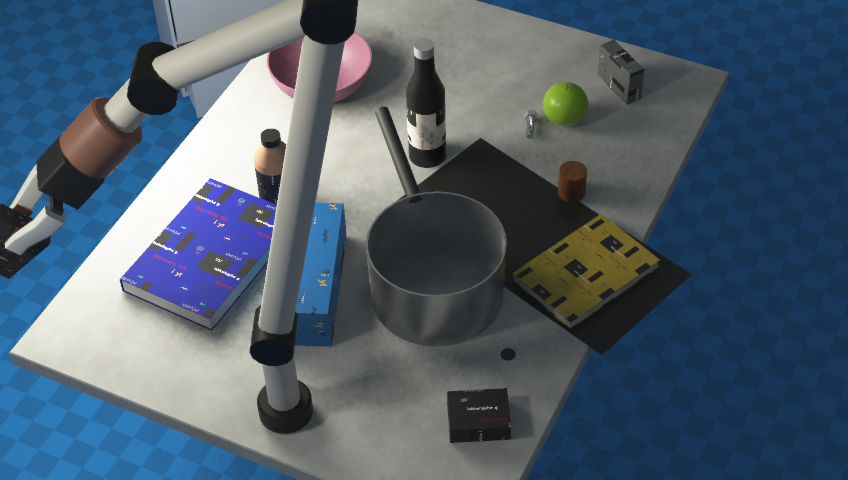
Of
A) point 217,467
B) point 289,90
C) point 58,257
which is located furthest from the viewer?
point 58,257

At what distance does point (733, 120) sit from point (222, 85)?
3.827 ft

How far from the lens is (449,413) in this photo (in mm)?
2065

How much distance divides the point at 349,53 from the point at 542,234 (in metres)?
0.501

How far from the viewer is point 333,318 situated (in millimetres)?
2193

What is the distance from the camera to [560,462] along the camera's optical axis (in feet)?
9.405

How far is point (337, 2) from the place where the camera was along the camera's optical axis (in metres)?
1.529

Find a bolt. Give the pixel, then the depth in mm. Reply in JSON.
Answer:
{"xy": [530, 120], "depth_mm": 2466}

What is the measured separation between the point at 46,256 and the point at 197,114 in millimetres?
500

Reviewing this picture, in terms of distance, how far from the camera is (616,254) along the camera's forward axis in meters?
2.266

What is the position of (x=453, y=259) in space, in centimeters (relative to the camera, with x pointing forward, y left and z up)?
(228.5, -4.4, -2.9)

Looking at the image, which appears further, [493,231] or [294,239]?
[493,231]

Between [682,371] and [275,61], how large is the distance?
3.434ft

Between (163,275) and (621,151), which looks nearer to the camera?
(163,275)

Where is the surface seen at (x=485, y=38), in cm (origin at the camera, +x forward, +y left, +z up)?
(262.7, -10.6, 34.7)

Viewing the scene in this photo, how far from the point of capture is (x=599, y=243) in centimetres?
228.2

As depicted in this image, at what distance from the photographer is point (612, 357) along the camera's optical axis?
3.029 meters

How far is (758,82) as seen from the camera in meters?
3.557
